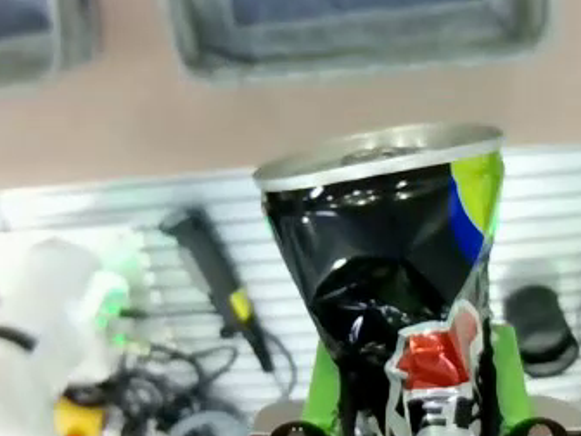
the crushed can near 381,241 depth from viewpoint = 11.2 centimetres
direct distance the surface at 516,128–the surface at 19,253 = 65.2 centimetres
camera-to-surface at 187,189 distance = 76.9 centimetres
